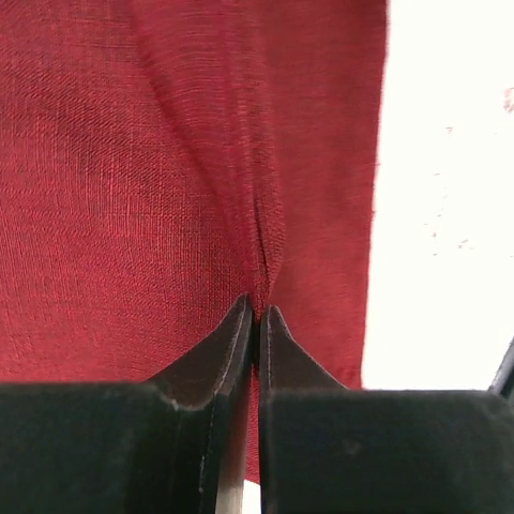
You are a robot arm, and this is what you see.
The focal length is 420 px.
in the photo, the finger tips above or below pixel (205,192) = below
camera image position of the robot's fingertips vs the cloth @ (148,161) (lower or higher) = lower
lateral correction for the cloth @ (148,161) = left
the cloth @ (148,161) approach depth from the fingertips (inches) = 2.3
